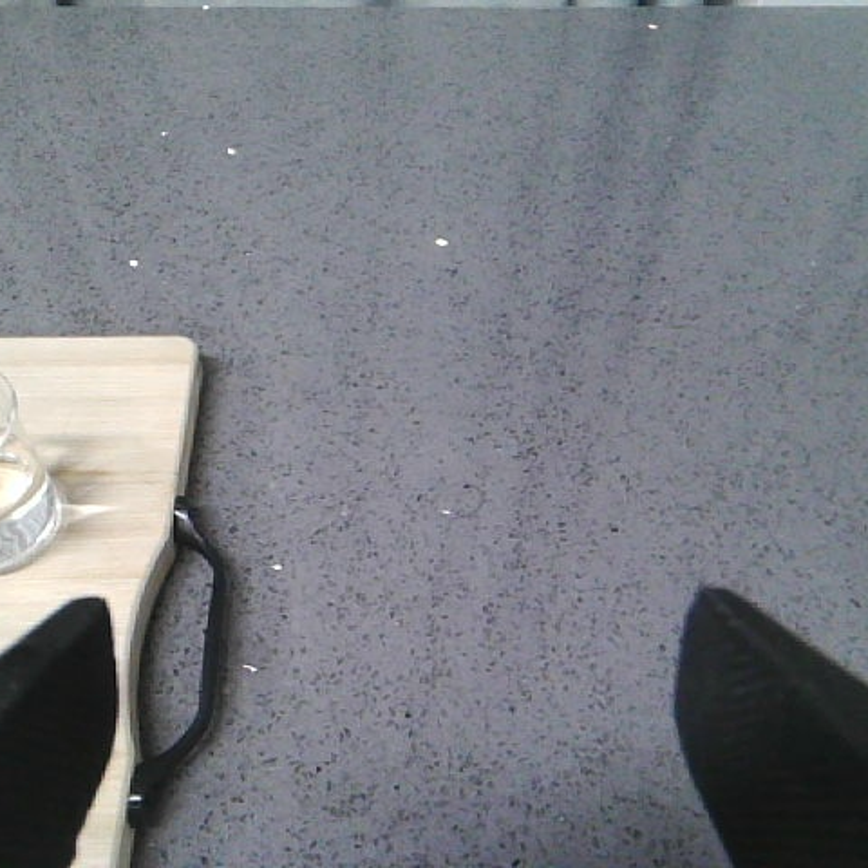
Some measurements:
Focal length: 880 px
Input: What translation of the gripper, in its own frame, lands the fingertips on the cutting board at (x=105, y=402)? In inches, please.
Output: left 5in / down 2in / forward 9in
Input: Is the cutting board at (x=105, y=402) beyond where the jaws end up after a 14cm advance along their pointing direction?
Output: yep
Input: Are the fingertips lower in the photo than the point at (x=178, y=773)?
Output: nope
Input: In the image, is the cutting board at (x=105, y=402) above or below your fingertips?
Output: above
